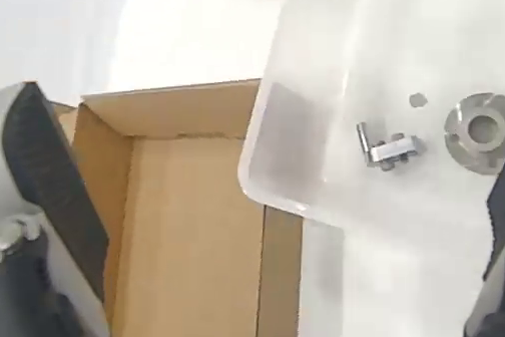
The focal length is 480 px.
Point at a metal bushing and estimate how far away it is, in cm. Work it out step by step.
Position in the image: (483, 125)
Opposite edges: (462, 166), (498, 94)
Size in pixels = √((498 − 462)² + (166 − 94)²) = 80 px
Real size ≈ 5.3 cm
Depth = focal length × real size / size in pixels = 480 × 5.3 / 80 = 31.8 cm
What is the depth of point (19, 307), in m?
0.07
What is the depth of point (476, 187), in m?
0.32
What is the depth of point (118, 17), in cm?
53.6
